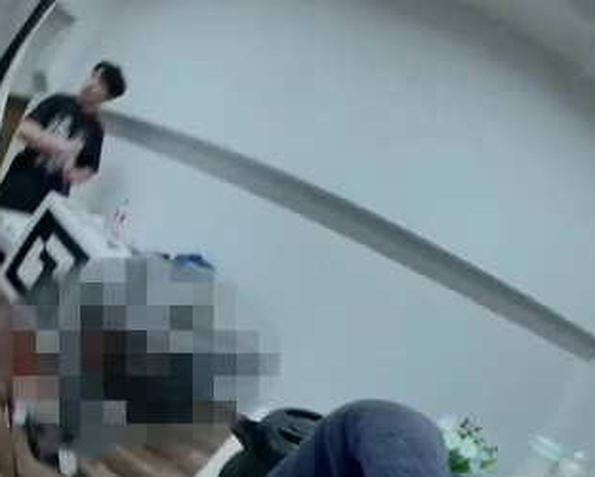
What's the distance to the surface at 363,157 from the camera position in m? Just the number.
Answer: 1.65
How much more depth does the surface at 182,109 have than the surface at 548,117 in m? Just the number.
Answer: 0.67
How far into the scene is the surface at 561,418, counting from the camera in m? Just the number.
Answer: 1.07
